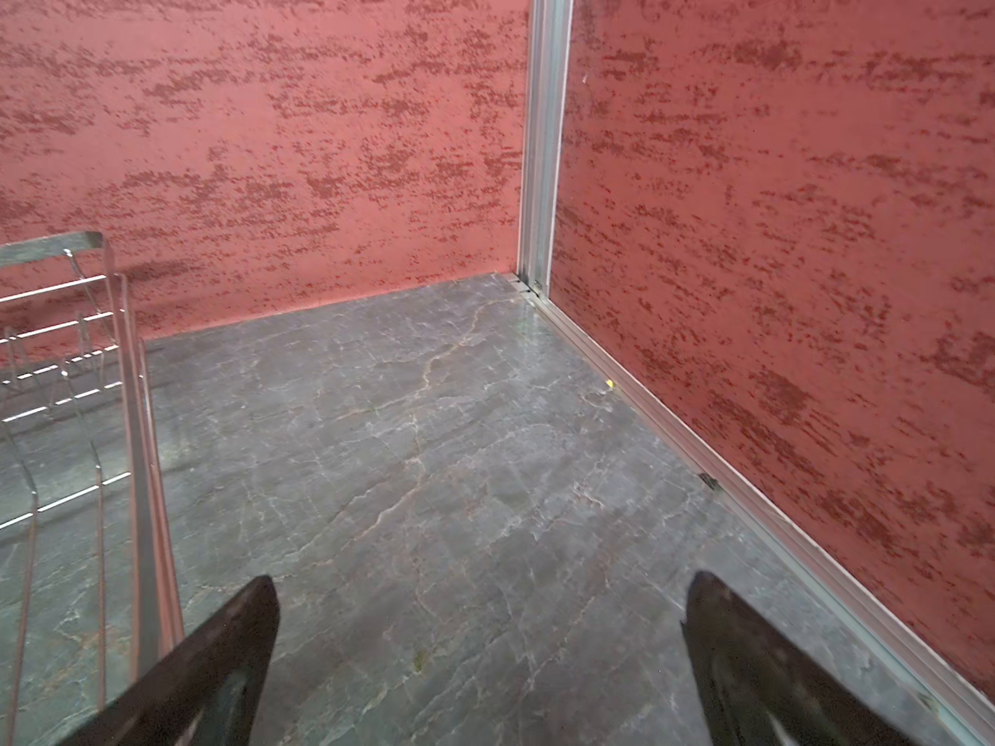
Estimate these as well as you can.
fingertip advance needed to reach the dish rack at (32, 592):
9.2 cm
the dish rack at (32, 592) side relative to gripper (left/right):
Left
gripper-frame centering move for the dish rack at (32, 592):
Left by 24.0 cm, down by 12.0 cm
